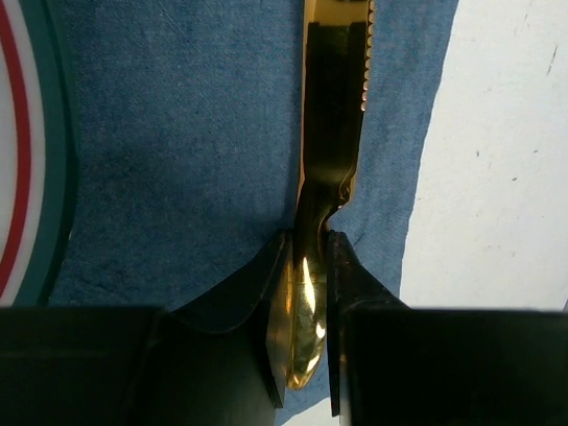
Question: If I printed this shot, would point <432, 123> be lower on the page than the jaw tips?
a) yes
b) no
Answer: b) no

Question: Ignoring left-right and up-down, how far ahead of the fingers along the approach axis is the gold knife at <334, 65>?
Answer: 2.3 centimeters

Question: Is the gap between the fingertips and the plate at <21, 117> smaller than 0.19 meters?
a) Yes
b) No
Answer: a) Yes

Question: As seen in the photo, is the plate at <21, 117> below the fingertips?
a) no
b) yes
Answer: a) no

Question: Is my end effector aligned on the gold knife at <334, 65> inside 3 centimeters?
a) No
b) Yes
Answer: a) No

